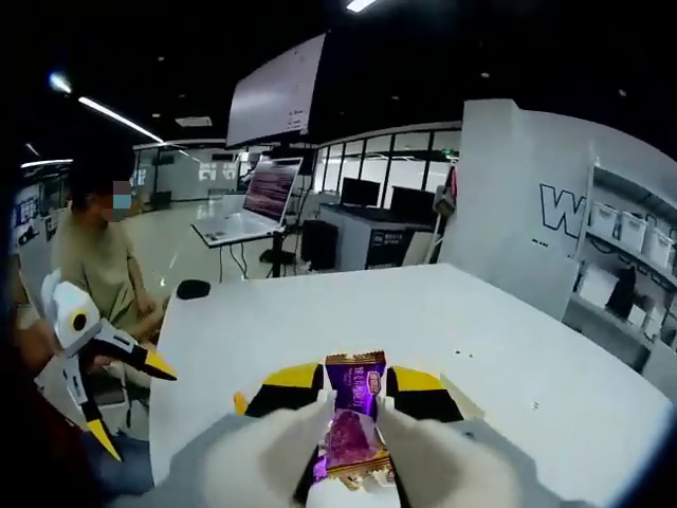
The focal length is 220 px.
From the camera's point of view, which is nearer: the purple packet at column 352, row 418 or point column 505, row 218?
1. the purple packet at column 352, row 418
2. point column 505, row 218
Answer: 1.
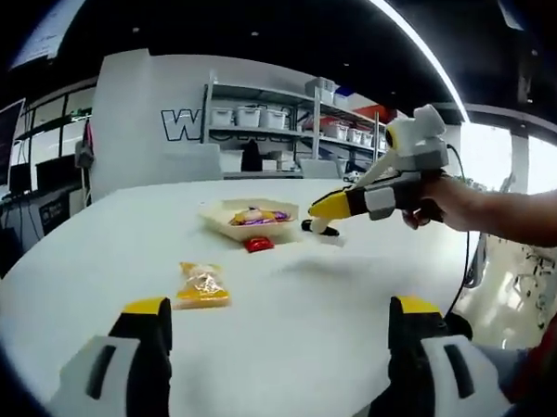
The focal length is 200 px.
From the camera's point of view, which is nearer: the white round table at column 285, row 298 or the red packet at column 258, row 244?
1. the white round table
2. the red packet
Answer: 1.
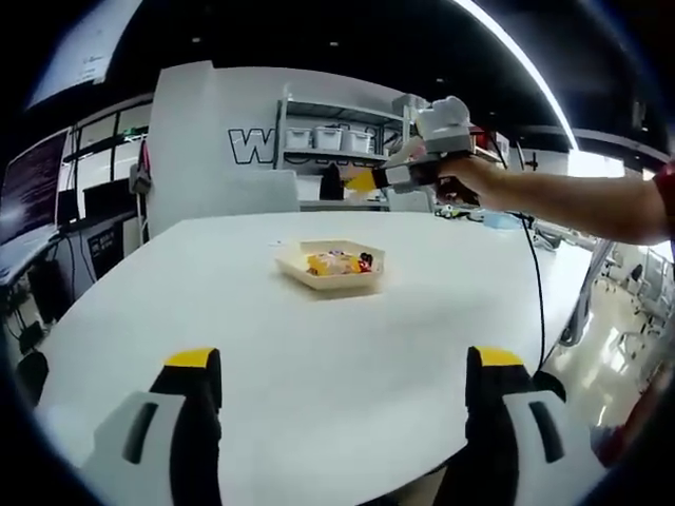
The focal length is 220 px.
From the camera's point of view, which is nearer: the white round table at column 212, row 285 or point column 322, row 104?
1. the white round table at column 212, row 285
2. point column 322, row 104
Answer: 1.
